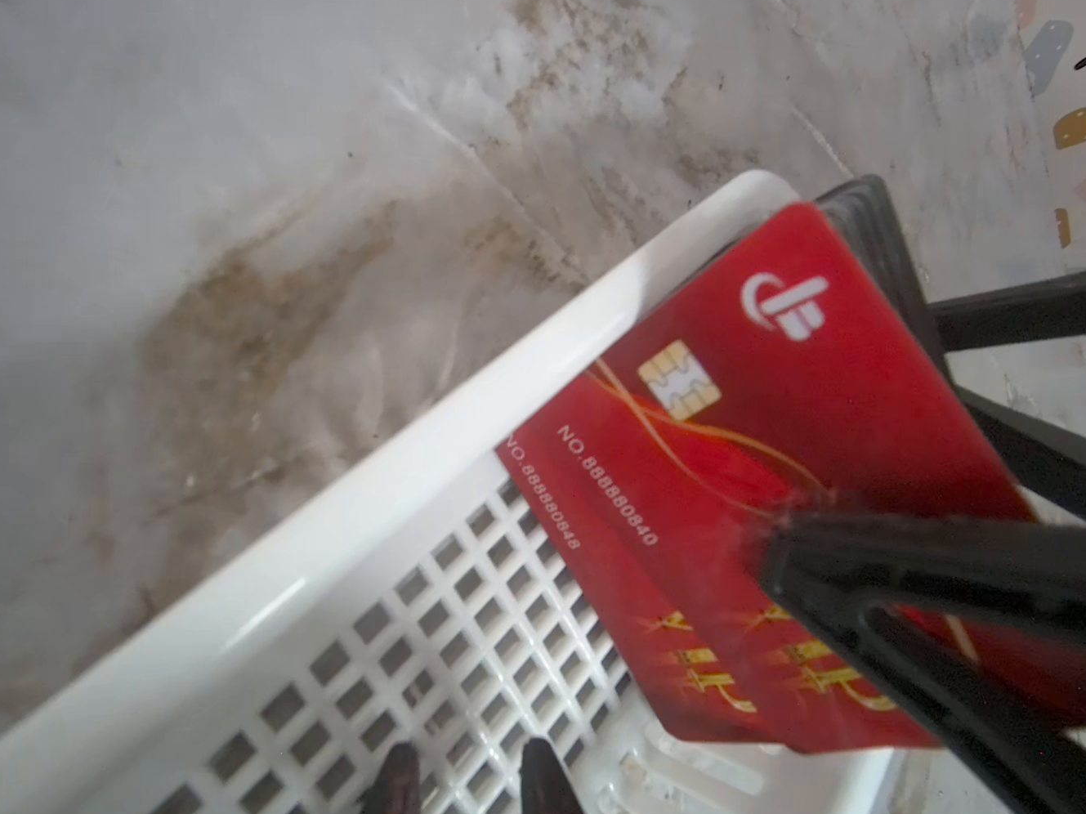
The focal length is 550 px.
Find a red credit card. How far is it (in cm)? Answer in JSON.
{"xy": [770, 400], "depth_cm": 7.6}
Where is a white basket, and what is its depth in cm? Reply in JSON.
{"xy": [161, 808], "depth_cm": 7.7}
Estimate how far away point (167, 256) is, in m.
0.084
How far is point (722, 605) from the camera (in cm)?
9.5
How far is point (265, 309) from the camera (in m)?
0.090
